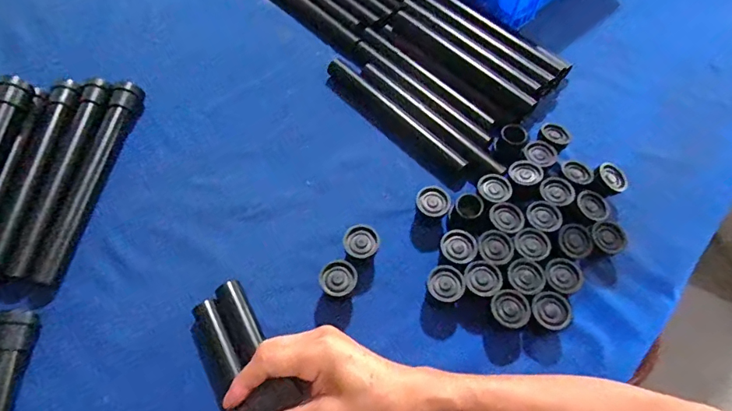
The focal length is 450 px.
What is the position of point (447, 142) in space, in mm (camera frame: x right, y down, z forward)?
(93, -72, 514)

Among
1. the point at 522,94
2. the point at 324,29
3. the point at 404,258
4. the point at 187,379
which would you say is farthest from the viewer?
the point at 324,29

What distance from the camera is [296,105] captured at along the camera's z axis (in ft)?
1.828

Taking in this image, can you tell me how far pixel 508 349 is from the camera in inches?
16.63

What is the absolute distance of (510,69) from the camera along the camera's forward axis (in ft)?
1.800

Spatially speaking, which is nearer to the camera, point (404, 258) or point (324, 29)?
point (404, 258)

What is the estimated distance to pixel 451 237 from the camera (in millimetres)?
446

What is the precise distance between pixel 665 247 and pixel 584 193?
0.115m

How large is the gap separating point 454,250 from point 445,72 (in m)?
0.250

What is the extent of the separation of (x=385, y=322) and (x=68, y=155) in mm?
392

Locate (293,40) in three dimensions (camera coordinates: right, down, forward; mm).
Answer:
(-100, -226, 613)

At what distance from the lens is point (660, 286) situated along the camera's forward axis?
45.9 cm

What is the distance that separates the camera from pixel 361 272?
0.459 metres

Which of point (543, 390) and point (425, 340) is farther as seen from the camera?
point (425, 340)

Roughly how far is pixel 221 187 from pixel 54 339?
21.0 cm

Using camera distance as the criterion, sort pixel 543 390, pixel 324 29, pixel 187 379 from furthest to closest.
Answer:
pixel 324 29, pixel 187 379, pixel 543 390

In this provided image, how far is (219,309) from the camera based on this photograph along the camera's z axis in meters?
0.417

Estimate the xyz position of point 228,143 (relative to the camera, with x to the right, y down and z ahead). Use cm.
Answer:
(-16.4, -7.4, 53.4)

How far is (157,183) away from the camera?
0.504 metres

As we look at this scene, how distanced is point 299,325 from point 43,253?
266 mm

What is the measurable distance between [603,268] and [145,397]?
457 millimetres

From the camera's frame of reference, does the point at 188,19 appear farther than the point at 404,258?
Yes

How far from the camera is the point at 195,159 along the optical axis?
1.705ft
